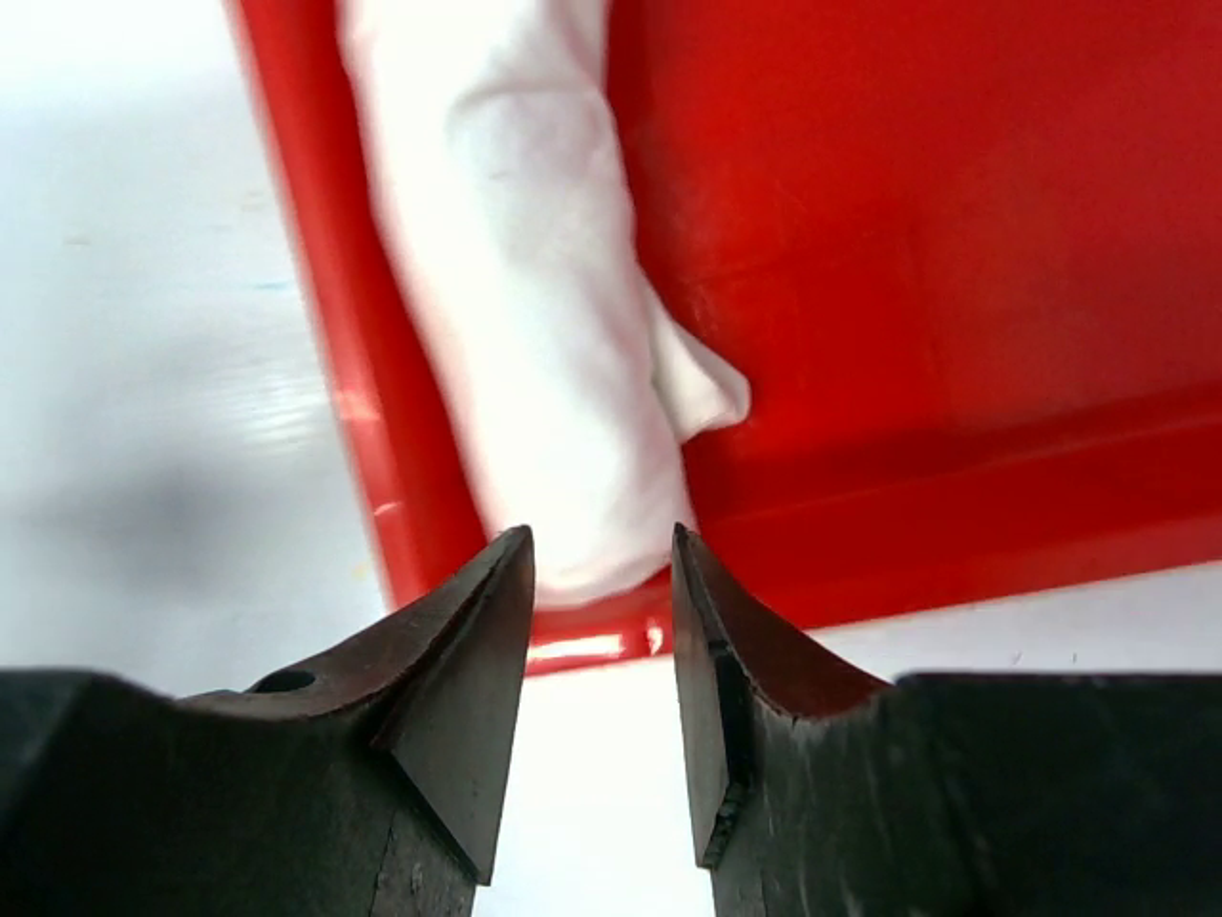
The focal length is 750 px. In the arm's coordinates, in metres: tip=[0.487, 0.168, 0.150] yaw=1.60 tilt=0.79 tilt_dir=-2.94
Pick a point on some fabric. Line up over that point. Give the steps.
Fabric: pixel (575, 386)
Going straight down, the gripper lands at: (659, 486)
Offset right in the picture ~ -0.023 m
Offset up in the picture ~ 0.031 m
Picture right, in the arm's axes = (cos(yaw), sin(yaw)) = (cos(1.60), sin(1.60)) = (-0.029, 1.000)
Picture up, in the arm's axes = (-sin(yaw), cos(yaw)) = (-1.000, -0.029)
Move = offset right * picture right + offset up * picture up = -0.023 * (-0.029, 1.000) + 0.031 * (-1.000, -0.029) = (-0.030, -0.024) m
New position = tip + move = (0.487, 0.168) + (-0.030, -0.024) = (0.457, 0.144) m
Length of the move = sqrt((-0.030)**2 + (-0.024)**2) = 0.038 m
Lined up to begin with (within 0.02 m)? 0.038 >= 0.02, so no
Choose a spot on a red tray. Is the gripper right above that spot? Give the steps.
Red tray: pixel (936, 214)
Going straight down, the gripper lands at: (659, 486)
Offset right in the picture ~ 0.088 m
Offset up in the picture ~ 0.088 m
Picture right, in the arm's axes = (cos(yaw), sin(yaw)) = (cos(1.60), sin(1.60)) = (-0.029, 1.000)
Picture up, in the arm's axes = (-sin(yaw), cos(yaw)) = (-1.000, -0.029)
Move = offset right * picture right + offset up * picture up = 0.088 * (-0.029, 1.000) + 0.088 * (-1.000, -0.029) = (-0.091, 0.085) m
New position = tip + move = (0.487, 0.168) + (-0.091, 0.085) = (0.396, 0.253) m
Length of the move = sqrt((-0.091)**2 + 0.085**2) = 0.125 m
Lined up (within 0.02 m)? 0.125 >= 0.02, so no
